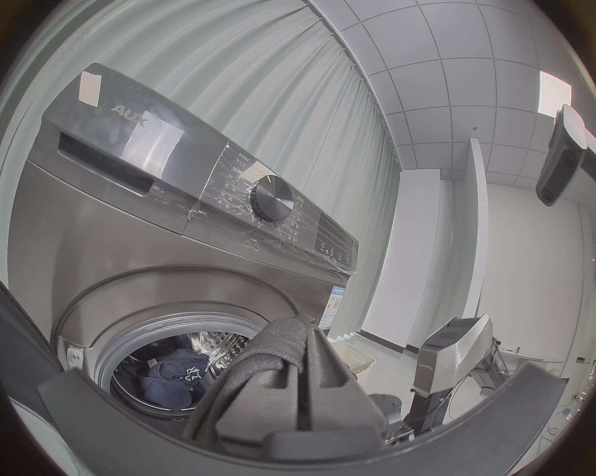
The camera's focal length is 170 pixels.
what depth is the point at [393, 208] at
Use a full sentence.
The camera is separated from the point at [393, 208] by 2.409 meters.
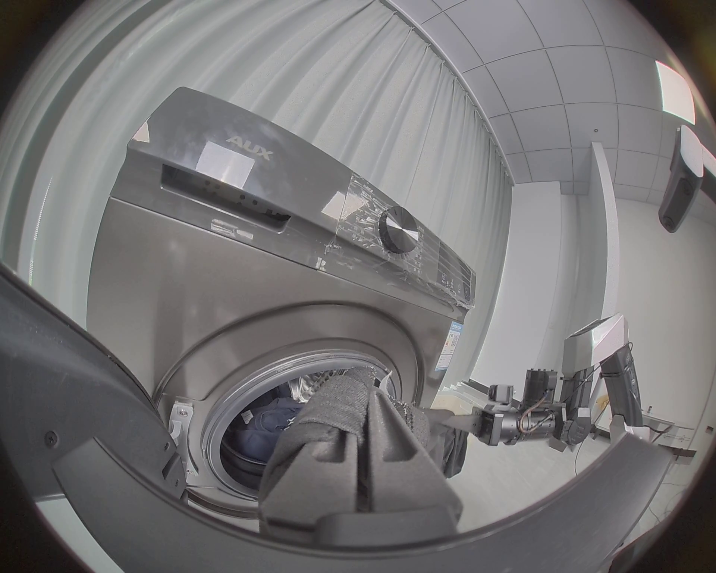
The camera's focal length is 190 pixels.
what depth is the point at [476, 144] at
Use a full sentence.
The camera is separated from the point at [476, 144] by 1.461 meters.
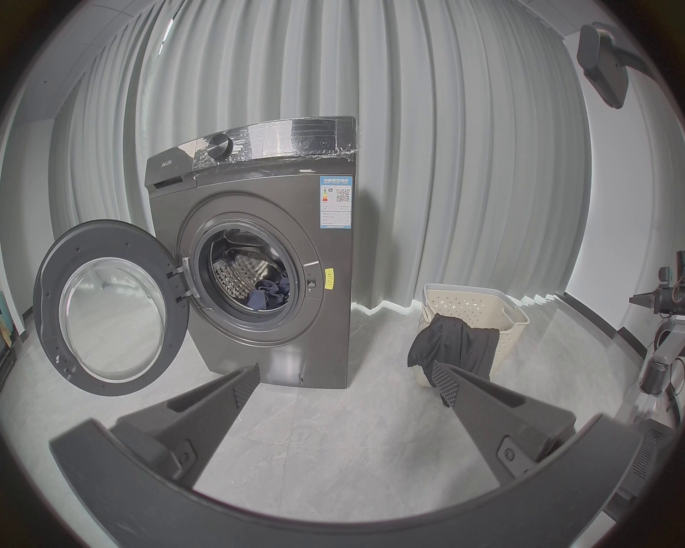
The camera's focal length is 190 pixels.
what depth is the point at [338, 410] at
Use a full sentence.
The camera is separated from the point at [338, 410] by 0.573 meters.
